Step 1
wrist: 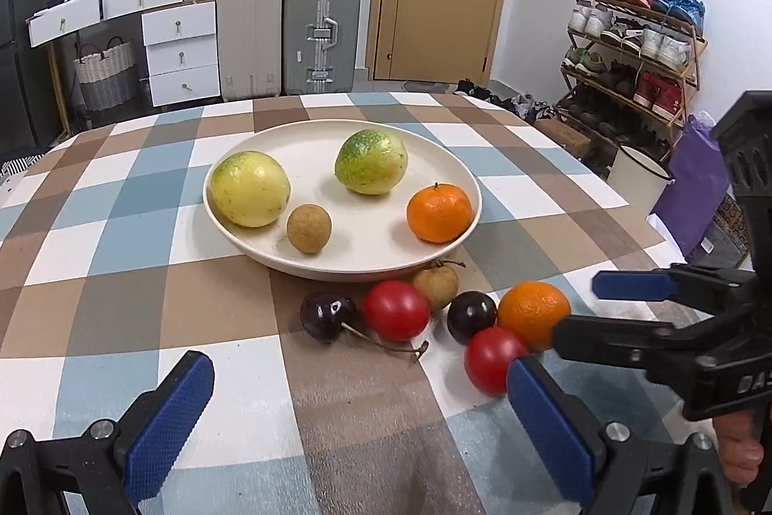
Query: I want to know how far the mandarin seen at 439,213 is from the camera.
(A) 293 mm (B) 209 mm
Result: (B) 209 mm
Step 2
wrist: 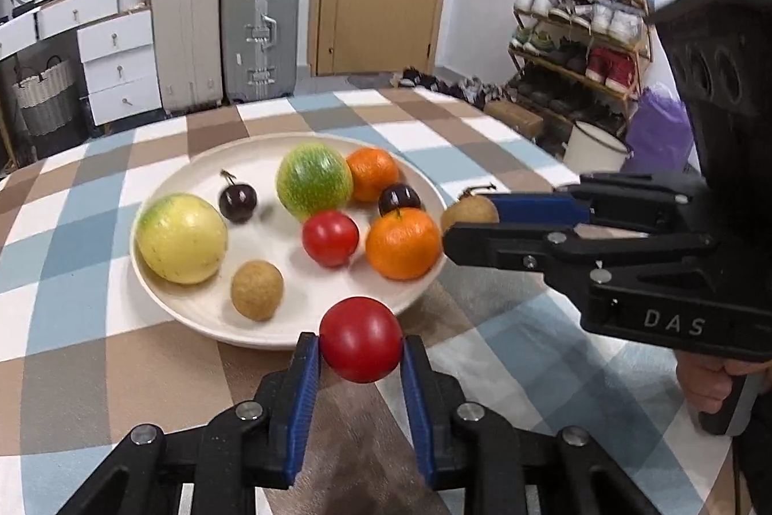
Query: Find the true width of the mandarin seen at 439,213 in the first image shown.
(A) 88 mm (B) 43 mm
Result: (B) 43 mm
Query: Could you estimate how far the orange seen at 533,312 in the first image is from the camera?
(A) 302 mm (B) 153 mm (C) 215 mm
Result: (B) 153 mm
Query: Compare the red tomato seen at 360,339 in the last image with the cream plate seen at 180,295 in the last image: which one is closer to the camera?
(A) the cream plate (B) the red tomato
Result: (B) the red tomato
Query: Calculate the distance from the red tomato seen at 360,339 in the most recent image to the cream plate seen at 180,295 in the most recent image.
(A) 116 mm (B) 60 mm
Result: (A) 116 mm
